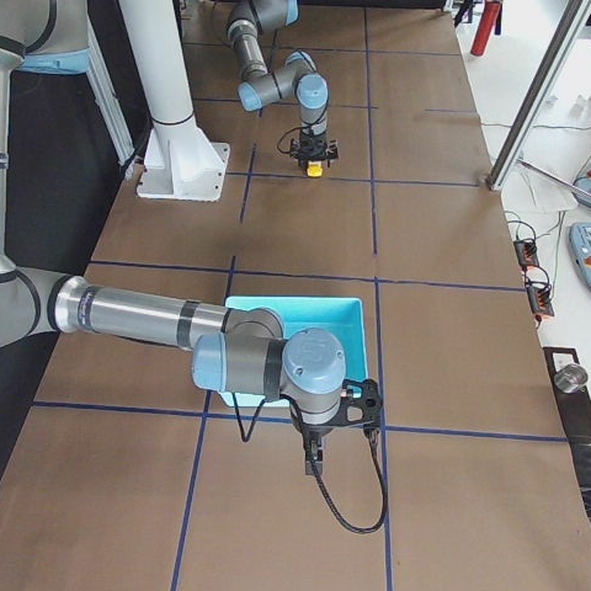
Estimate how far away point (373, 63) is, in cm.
187.1
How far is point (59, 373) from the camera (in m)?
1.081
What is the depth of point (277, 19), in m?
1.458
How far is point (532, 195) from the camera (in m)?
1.579
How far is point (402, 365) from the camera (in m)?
1.095
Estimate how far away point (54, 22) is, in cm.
61.5
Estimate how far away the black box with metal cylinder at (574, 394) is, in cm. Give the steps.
Endpoints: (562, 348), (586, 439)
Real size ≈ 22.6 cm
Size in the image = sqrt((586 - 562)^2 + (439 - 348)^2) = 94 px
Focal length ≈ 450 px
Distance from the camera = focal length * real size / size in the image = 450 * 22.6 / 94 = 108.2 cm
